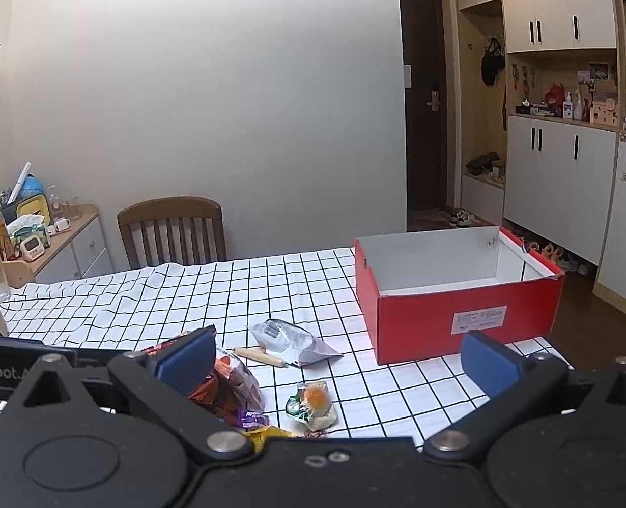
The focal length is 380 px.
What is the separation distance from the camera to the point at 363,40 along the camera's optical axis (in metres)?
1.32

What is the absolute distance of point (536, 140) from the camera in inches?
83.38

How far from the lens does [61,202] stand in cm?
126.3

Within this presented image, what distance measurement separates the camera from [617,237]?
1578mm

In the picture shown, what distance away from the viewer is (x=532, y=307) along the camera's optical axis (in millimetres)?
468

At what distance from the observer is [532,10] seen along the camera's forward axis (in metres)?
1.78

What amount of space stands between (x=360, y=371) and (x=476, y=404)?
0.16m

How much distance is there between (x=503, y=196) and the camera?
8.598ft

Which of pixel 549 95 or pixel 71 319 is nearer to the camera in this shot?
pixel 71 319

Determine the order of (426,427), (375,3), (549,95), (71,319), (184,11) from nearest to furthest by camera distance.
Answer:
(426,427) → (71,319) → (184,11) → (375,3) → (549,95)

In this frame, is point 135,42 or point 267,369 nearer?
point 267,369

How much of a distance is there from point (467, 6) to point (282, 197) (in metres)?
2.44

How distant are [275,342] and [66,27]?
146.9cm

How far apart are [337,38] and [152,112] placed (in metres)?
0.76

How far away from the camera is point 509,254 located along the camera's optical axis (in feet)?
2.01

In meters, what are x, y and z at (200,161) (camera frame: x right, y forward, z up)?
(-0.433, 1.381, 0.349)

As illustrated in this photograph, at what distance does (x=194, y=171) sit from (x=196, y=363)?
139.0 cm

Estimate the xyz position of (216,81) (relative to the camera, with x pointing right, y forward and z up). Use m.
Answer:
(-0.369, 1.281, 0.640)

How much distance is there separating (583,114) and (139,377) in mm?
2775

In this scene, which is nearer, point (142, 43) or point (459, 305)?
point (459, 305)

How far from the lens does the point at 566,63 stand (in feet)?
6.49

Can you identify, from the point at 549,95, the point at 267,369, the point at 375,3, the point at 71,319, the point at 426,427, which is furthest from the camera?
the point at 549,95

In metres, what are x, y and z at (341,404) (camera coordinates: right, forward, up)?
(0.032, 0.436, -0.183)
